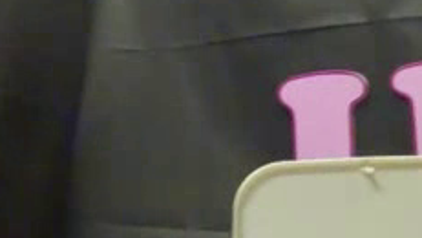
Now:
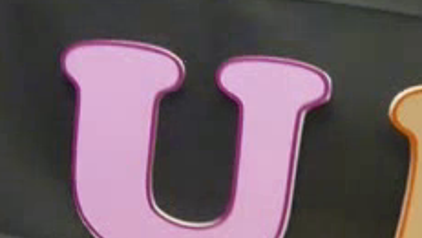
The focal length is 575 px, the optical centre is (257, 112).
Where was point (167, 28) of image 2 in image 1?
[348, 56]
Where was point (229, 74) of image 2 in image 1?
[398, 79]
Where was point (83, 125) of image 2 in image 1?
[299, 137]
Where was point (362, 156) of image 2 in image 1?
out of view
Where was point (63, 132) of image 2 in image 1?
[285, 146]
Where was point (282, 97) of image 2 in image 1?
out of view
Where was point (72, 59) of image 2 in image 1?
[284, 91]
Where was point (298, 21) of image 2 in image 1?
out of view
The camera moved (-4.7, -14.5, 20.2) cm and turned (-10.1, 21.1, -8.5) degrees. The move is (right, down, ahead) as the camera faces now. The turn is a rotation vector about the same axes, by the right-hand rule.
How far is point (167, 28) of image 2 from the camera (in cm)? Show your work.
In image 1: (348, 56)
Lens distortion: too large to triangulate
Depth by eye ≈ 63.5 cm
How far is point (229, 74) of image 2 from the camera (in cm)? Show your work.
In image 1: (398, 79)
Lens distortion: too large to triangulate
Depth by eye ≈ 62.4 cm
